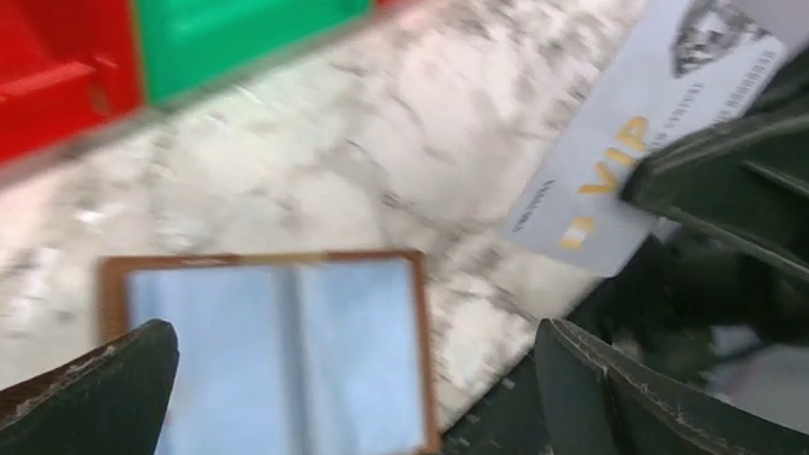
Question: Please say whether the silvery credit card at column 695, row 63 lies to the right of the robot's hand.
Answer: yes

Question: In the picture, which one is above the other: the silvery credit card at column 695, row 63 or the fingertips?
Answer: the silvery credit card at column 695, row 63

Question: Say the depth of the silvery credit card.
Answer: roughly 7 in

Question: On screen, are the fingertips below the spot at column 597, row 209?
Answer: yes

